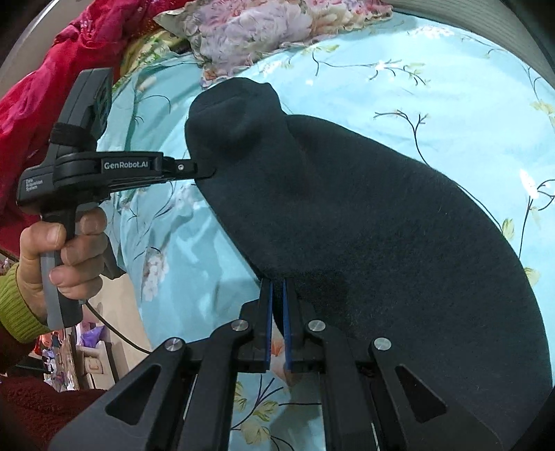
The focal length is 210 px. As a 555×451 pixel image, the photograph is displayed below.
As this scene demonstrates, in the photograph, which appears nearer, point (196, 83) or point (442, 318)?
point (442, 318)

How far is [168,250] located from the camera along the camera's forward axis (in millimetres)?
187

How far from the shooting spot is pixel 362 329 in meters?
0.113

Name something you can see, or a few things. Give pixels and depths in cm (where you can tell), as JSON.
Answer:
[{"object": "pants", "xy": [364, 226], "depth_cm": 13.5}, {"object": "cluttered floor", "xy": [80, 353]}]

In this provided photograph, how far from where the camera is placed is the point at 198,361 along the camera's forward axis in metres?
0.064

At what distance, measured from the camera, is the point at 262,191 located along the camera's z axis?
0.169 m

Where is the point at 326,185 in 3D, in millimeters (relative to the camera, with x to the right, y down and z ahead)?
(38, -34, 157)

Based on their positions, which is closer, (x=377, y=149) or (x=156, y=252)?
(x=377, y=149)

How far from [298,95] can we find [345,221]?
19.0cm

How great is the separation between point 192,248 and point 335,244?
12.0 cm

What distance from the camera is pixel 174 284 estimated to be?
17.3cm

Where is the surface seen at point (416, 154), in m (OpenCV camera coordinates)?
(0.125, -0.068, 0.152)

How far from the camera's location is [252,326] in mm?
79

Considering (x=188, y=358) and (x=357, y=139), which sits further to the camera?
(x=357, y=139)

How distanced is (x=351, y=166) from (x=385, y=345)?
0.130 m

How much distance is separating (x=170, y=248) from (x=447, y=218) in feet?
0.764

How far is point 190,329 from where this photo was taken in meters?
0.155

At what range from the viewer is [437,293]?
0.103 m
